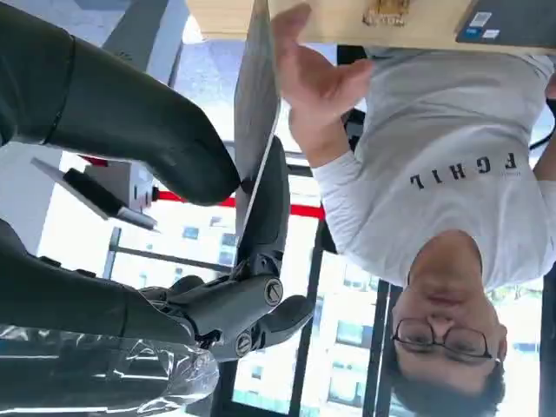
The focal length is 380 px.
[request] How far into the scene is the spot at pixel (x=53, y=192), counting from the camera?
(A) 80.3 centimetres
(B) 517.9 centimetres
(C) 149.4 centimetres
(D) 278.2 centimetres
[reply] D
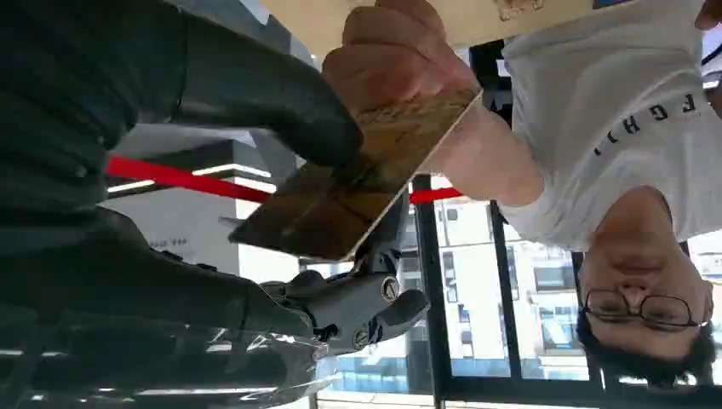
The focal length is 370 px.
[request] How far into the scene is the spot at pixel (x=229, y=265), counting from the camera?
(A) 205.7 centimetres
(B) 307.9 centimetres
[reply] B
